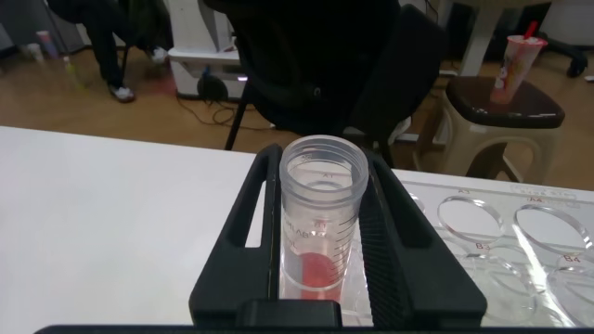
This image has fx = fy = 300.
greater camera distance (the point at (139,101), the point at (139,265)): The point at (139,101).
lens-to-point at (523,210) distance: 24.3 centimeters.
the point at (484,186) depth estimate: 26.5 centimeters.
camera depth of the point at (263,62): 90.8 centimeters.
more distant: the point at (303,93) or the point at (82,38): The point at (82,38).
